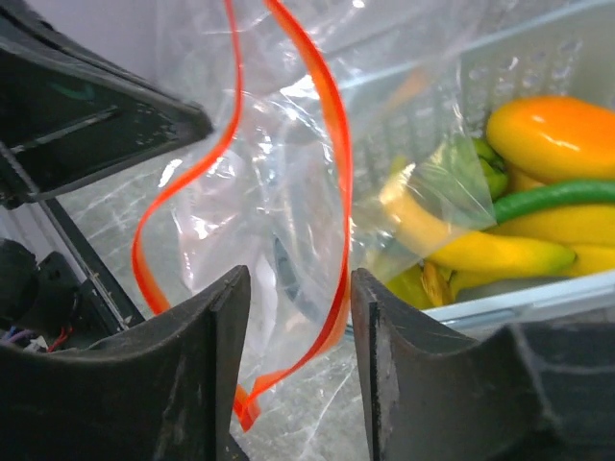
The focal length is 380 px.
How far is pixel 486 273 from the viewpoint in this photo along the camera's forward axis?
285mm

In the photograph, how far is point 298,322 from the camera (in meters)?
0.386

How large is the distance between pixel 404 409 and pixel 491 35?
29.1cm

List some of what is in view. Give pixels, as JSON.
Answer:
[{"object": "zipper strip", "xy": [334, 144]}]

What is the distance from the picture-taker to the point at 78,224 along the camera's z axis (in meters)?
0.563

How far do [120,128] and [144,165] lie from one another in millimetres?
450

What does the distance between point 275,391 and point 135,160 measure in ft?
0.913

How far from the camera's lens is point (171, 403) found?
0.222ft

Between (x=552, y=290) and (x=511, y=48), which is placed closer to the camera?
(x=552, y=290)

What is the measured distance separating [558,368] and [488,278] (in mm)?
299

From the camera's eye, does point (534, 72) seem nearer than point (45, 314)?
Yes

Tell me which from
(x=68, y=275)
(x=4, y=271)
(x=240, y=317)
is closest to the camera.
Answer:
(x=240, y=317)

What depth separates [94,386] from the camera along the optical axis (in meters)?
0.048

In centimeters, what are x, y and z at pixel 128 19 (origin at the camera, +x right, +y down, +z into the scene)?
(-30.9, -34.5, 61.8)

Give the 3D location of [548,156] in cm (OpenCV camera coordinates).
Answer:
(17.2, -5.3, 27.6)

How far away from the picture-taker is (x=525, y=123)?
28.8 centimetres

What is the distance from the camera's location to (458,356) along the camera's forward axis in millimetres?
42

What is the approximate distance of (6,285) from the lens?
0.392 m
